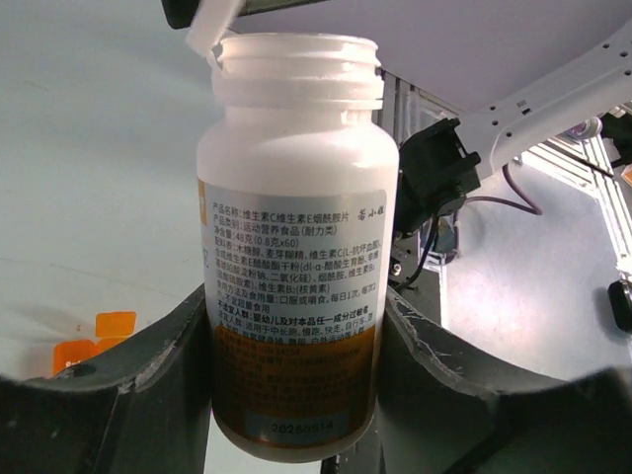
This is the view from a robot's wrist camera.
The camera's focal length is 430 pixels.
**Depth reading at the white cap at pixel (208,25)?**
163 millimeters.

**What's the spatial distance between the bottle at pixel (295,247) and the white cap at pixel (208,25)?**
118 millimeters.

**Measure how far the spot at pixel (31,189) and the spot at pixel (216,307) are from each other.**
384 millimeters.

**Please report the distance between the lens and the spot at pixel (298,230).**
89 millimeters.

